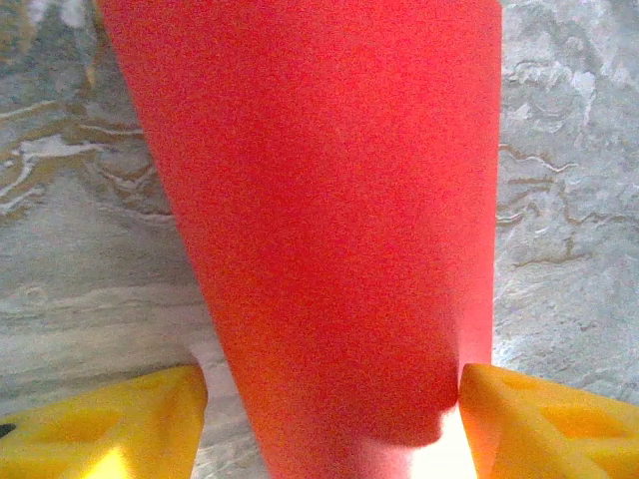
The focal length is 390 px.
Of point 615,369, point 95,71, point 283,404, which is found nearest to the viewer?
point 95,71

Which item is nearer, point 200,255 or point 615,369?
point 200,255

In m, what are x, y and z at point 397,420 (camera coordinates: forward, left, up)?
(0.102, -0.019, -0.047)

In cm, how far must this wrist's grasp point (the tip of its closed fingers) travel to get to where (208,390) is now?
3.0

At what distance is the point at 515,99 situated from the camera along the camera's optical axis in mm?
111

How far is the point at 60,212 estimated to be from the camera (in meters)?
0.069

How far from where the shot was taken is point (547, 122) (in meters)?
0.120

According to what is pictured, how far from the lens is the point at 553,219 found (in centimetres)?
13.8

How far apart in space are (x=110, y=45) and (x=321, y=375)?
79mm

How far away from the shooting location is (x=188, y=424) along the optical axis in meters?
0.085

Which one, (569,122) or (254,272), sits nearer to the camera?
(254,272)

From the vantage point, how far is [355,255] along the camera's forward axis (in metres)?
0.082

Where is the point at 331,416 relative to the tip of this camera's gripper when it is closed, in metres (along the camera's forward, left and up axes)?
(0.005, -0.001, -0.009)

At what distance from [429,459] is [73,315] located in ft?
0.326

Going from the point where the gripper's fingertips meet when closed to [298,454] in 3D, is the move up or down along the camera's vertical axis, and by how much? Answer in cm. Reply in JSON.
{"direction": "down", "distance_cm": 2.2}

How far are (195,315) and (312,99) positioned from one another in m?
0.053

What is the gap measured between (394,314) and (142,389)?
56mm

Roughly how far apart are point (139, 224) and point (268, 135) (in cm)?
3.1

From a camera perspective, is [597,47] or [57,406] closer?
[57,406]

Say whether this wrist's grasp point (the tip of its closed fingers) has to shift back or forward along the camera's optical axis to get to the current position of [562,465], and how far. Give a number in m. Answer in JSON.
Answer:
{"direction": "back", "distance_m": 0.038}

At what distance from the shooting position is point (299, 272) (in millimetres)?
81

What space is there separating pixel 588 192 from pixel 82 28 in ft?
0.521

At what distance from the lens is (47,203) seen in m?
0.068

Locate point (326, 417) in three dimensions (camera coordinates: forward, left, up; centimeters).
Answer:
(9.8, -0.1, -4.5)

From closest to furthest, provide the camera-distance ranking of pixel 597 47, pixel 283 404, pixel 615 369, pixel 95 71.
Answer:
pixel 95 71
pixel 283 404
pixel 597 47
pixel 615 369

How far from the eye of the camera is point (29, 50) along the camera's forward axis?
0.061m

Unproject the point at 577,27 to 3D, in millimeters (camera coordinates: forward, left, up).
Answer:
(113, -74, 62)
